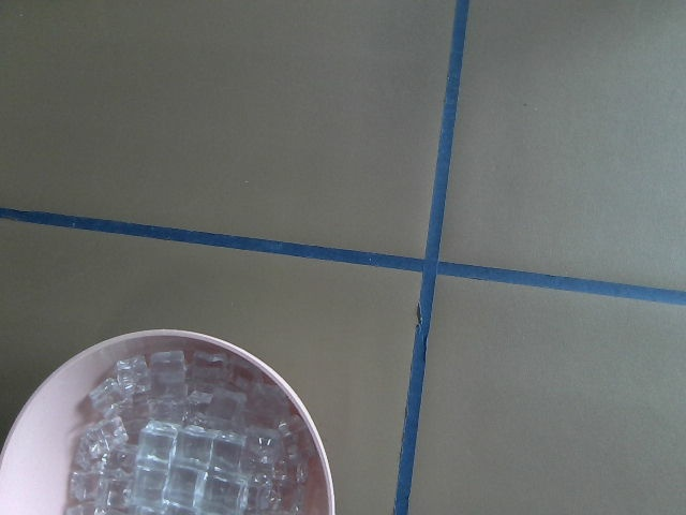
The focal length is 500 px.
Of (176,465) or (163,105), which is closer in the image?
(176,465)

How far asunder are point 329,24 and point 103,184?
0.747ft

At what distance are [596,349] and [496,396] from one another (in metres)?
0.082

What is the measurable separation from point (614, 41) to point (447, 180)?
0.172m

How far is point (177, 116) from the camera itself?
0.409m

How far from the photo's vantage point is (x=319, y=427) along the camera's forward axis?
1.230 feet

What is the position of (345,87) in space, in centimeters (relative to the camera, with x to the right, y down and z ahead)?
(0.1, -13.6, 40.0)

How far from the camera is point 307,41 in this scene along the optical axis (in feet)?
1.334

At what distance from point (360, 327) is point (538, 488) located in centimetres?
17.4

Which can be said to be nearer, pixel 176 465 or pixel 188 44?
pixel 176 465

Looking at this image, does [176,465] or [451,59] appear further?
[451,59]

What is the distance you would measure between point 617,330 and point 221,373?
28.9 centimetres

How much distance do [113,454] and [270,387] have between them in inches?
4.57

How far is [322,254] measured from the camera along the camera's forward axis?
1.274 ft

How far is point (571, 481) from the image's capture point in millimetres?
359

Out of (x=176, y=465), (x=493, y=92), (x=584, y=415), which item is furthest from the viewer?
(x=493, y=92)

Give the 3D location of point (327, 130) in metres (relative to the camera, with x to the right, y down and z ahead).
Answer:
(-0.014, -0.101, 0.398)

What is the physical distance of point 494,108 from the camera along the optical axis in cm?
39.0

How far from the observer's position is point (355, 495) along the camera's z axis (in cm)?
36.8

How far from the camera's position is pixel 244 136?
0.402 meters

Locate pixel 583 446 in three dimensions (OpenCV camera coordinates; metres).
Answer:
(0.175, 0.139, 0.361)

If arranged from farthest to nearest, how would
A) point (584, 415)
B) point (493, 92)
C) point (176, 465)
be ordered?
point (493, 92) > point (584, 415) > point (176, 465)

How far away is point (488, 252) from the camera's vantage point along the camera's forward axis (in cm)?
37.9
